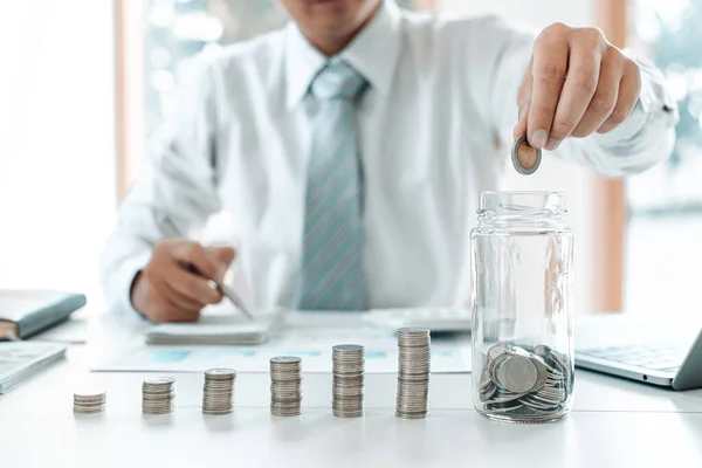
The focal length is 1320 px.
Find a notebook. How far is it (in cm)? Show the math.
Pixel: (218, 330)
Opposite edges: (146, 336), (282, 323)
Size in the image = sqrt((282 - 146)^2 + (336 - 323)^2) = 137 px
Physical size: about 12.5 cm
Distance = focal length * physical size / size in the image = 1320 * 12.5 / 137 = 120.4 cm
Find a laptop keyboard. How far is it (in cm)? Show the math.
Pixel: (644, 356)
Opposite edges: (578, 352), (683, 358)
Size in the image = sqrt((683 - 578)^2 + (358 - 352)^2) = 105 px
Physical size: about 8.7 cm
Distance = focal length * physical size / size in the image = 1320 * 8.7 / 105 = 109.4 cm
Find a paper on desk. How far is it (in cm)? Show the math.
Pixel: (287, 346)
Opposite edges: (97, 367), (469, 350)
Size in the image = sqrt((469 - 97)^2 + (367 - 350)^2) = 372 px
Physical size: about 32.2 cm
Distance = focal length * physical size / size in the image = 1320 * 32.2 / 372 = 114.3 cm
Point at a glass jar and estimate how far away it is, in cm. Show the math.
Pixel: (523, 307)
Opposite edges: (521, 192), (523, 421)
Size in the image = sqrt((523 - 521)^2 + (421 - 192)^2) = 229 px
Physical size: about 16.4 cm
Distance = focal length * physical size / size in the image = 1320 * 16.4 / 229 = 94.5 cm
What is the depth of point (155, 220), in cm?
160.0
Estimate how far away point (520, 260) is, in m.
0.95
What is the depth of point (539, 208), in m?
0.93
